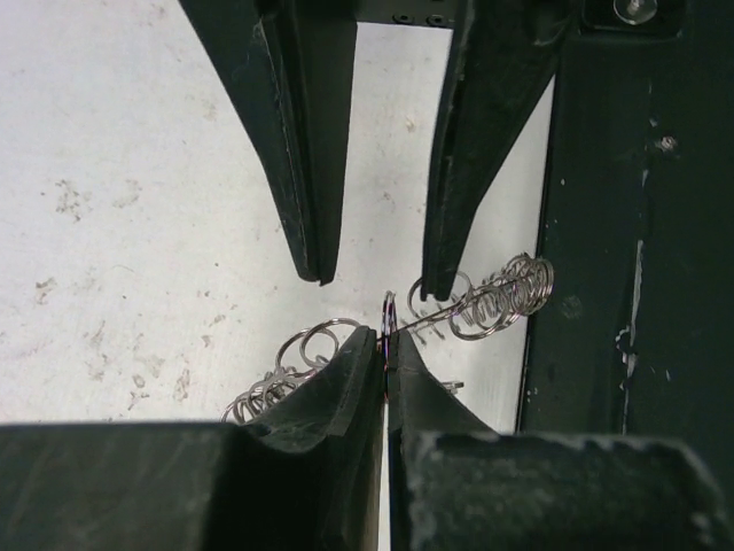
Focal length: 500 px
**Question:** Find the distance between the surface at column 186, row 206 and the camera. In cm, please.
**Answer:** roughly 38 centimeters

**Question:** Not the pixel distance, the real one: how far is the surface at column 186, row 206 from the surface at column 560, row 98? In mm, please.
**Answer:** roughly 282 millimeters

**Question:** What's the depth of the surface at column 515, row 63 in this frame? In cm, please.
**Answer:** roughly 9 centimeters

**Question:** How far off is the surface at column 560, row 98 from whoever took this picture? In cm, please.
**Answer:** roughly 34 centimeters

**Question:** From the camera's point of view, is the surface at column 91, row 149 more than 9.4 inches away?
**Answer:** yes

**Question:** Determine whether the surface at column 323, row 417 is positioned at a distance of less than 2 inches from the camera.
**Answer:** no

